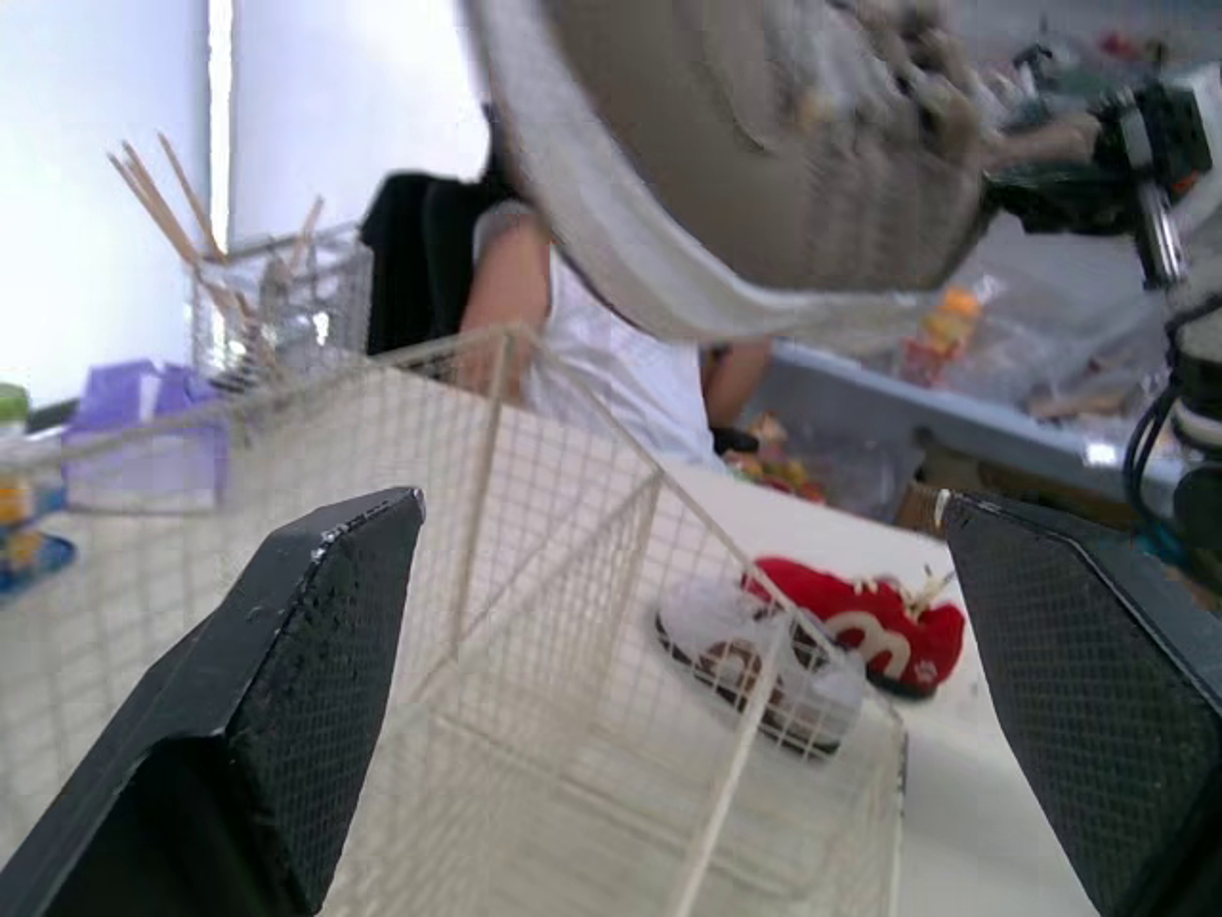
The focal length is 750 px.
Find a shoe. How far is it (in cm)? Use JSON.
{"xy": [718, 629], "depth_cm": 47.0}
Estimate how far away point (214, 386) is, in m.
0.616
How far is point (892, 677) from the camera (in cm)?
51.7
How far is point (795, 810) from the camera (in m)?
0.398
